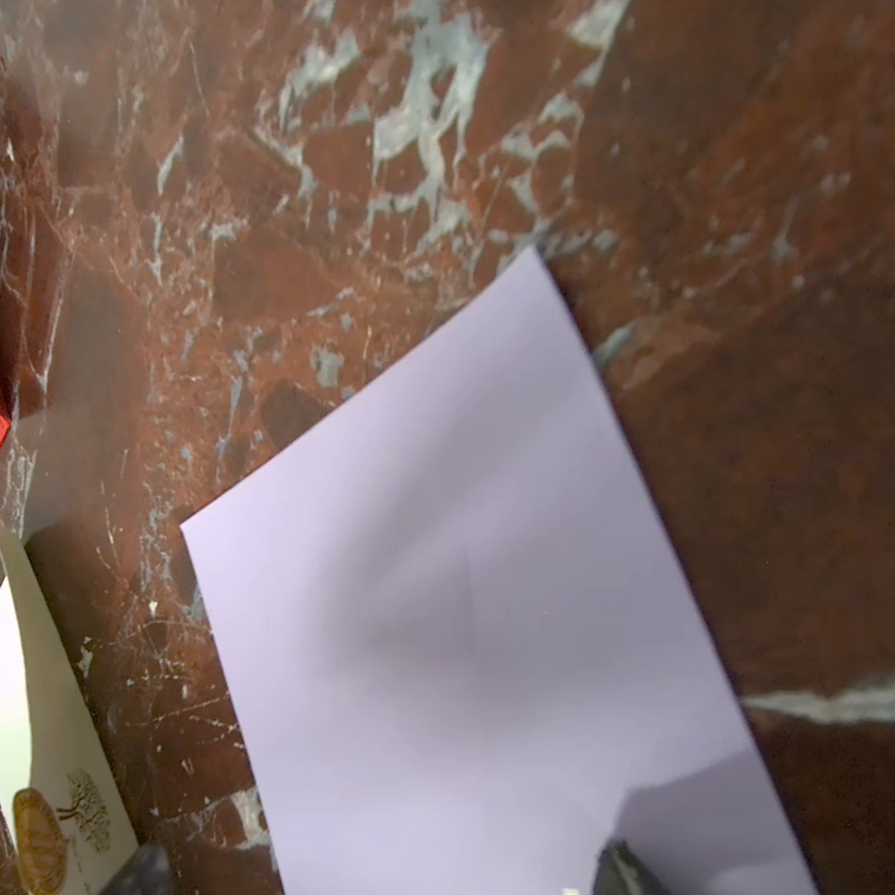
Best lateral move for the gripper to clear the round gold seal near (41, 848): right.
Along the image's vertical axis, the round gold seal is displaced from the envelope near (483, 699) in this direction: down.
The gripper is, relative to the envelope in this image, on the left.
